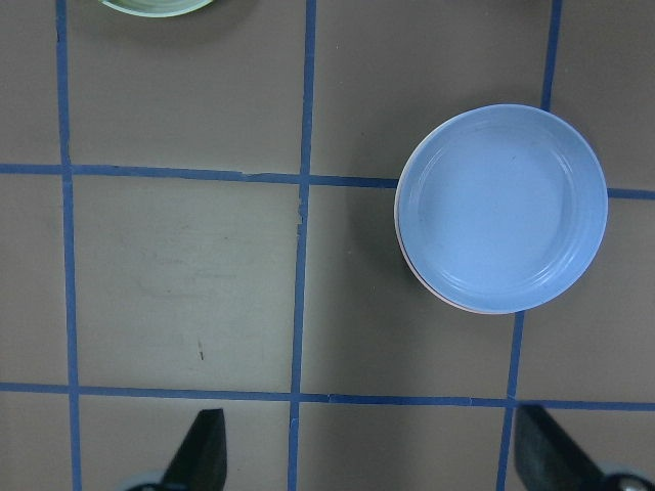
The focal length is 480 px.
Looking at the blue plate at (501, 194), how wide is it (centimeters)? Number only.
21.6

